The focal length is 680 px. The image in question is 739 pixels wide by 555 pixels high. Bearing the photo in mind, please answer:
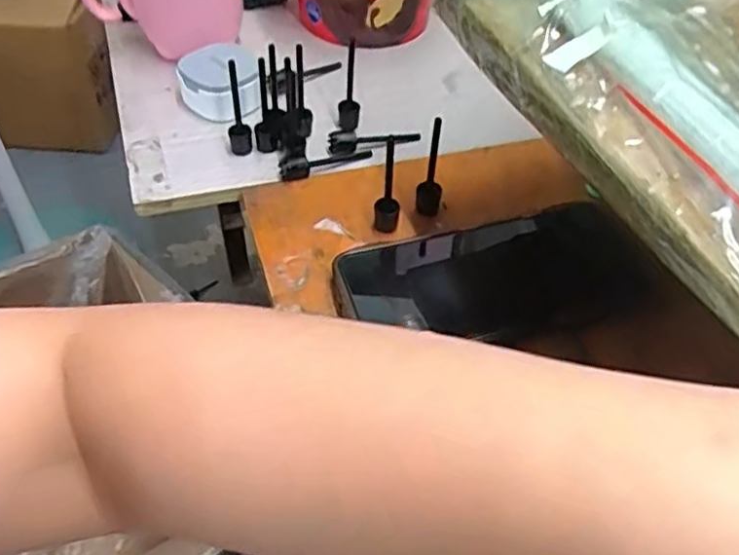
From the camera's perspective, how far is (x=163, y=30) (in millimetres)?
538

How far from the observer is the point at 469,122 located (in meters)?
0.518

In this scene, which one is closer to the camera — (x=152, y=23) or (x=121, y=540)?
(x=152, y=23)

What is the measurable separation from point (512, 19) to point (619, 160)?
0.093 m

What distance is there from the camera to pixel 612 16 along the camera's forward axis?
0.905 ft

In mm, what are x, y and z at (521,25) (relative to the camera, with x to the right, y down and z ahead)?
(64, -107, 294)

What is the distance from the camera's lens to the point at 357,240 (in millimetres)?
397

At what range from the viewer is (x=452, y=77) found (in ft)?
1.711

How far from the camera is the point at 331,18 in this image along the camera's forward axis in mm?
528

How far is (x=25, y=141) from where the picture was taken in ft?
5.054

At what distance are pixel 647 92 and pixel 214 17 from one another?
0.392 meters

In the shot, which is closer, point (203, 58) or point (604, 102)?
point (604, 102)

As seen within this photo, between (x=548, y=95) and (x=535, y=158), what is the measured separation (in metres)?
0.181

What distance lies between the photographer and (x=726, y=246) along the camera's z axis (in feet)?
0.686

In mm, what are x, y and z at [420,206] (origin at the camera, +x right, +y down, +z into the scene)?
(30, -42, 409)

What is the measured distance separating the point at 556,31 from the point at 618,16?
0.079 ft

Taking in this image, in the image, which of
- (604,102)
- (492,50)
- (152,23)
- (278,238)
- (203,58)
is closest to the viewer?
(604,102)

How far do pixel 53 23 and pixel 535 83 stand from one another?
1260mm

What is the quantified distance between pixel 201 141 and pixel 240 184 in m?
0.052

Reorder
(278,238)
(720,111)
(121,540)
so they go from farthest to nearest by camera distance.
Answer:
(121,540), (278,238), (720,111)

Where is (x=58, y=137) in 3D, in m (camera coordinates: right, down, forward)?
(-0.685, -0.307, 1.521)

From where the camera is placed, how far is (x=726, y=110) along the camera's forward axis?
0.777ft

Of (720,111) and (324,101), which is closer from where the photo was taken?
(720,111)
